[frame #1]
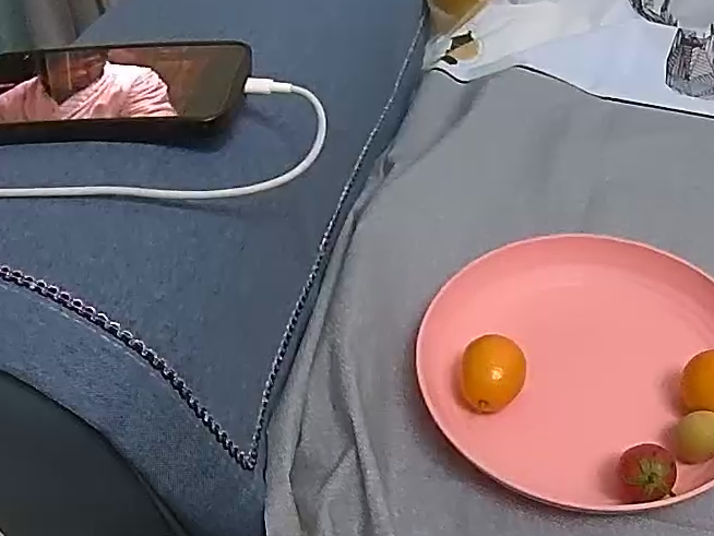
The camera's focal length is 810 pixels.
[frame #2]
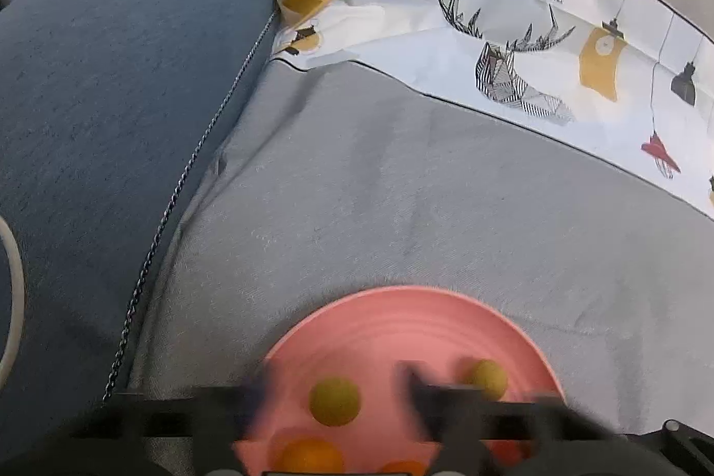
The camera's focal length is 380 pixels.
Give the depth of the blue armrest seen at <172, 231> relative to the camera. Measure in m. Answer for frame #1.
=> 0.341 metres.
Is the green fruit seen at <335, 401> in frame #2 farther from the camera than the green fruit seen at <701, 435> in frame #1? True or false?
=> False.
